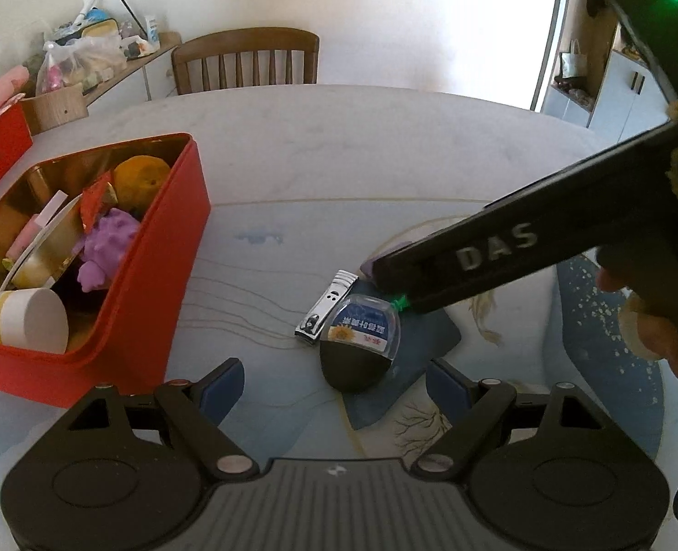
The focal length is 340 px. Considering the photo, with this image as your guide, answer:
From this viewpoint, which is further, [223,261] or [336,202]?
[336,202]

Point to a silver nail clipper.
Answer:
[328, 308]

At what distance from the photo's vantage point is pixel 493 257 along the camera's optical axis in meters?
0.10

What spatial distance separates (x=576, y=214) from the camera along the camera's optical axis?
0.243 ft

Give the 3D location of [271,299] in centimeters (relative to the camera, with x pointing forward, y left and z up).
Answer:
(20.1, 4.0, -1.4)

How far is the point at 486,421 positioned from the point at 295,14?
1.16 meters

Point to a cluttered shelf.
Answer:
[88,35]

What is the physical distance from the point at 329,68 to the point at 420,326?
108.0 centimetres

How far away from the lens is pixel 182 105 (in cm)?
41.9

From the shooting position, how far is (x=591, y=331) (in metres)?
0.19

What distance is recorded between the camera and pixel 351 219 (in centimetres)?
25.3

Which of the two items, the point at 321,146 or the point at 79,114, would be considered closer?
the point at 321,146

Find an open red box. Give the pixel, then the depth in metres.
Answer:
(174, 269), 0.185 metres

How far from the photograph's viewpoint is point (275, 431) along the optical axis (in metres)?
0.15

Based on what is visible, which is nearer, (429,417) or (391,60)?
(429,417)

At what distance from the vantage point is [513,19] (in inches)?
33.09

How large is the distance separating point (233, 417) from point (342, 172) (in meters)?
0.22

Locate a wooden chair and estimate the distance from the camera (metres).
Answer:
(245, 42), 0.838 metres

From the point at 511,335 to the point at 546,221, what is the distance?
129 mm

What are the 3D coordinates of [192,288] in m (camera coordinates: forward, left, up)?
(0.204, 0.093, -0.008)

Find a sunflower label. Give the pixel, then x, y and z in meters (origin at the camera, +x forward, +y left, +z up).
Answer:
(361, 337), at (0.167, -0.011, -0.031)

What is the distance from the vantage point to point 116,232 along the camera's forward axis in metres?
0.16
